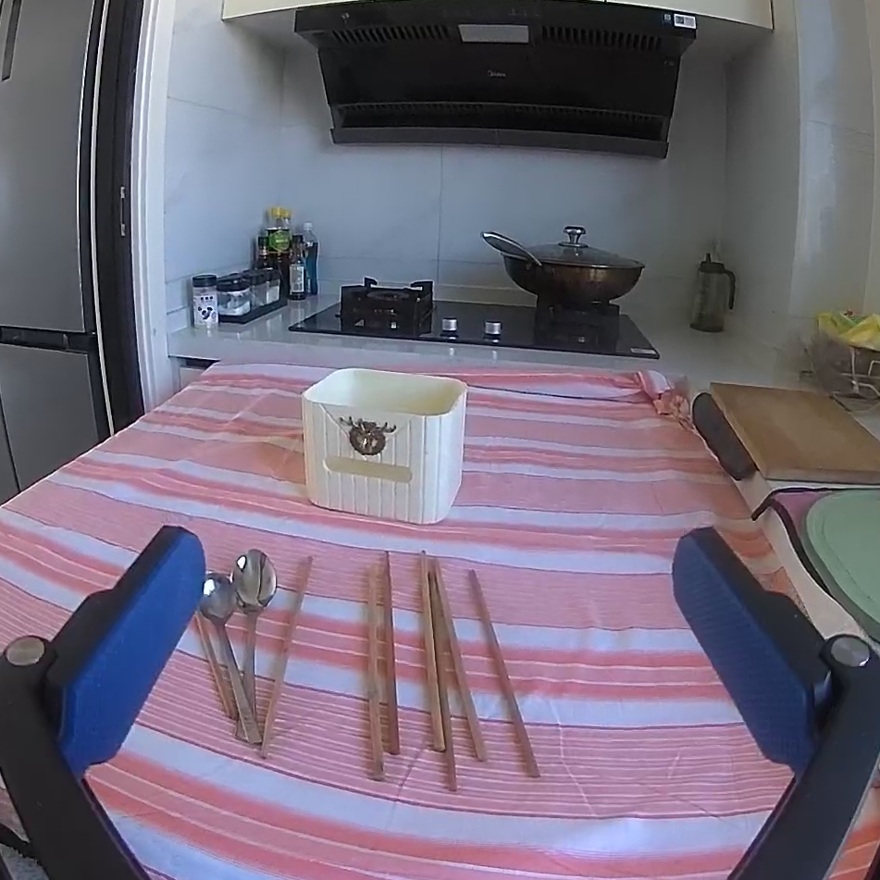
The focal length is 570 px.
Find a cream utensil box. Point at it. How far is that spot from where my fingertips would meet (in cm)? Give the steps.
Where the fingertips would meet: at (441, 516), depth ≈ 12.9 cm
Cream utensil box: at (381, 437), depth ≈ 56.0 cm
Ahead = object depth − fingertip depth = 56.0 − 12.9 = 43.1 cm
Right of the fingertips ≈ -5.6 cm
Down from the fingertips ≈ 4.0 cm
Total distance = √(ahead² + right² + down²) = √(43.1² + (-5.6)² + 4.0²) = 43.6 cm
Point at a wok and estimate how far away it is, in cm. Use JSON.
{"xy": [566, 274], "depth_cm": 111.0}
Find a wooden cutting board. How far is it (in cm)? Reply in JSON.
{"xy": [793, 432], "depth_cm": 63.0}
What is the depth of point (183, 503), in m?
0.578
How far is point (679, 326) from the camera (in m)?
1.370
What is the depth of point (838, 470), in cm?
51.7
